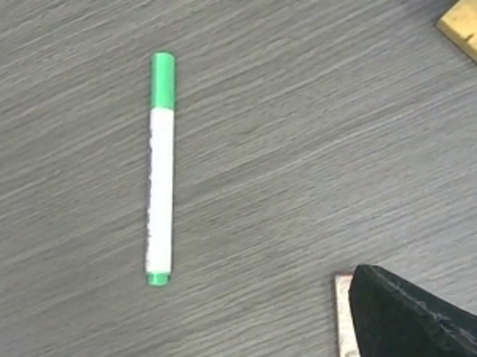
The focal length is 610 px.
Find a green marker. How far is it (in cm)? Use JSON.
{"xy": [162, 67], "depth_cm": 32.3}
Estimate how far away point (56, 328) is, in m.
0.332
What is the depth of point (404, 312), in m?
0.115
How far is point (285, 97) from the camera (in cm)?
32.0
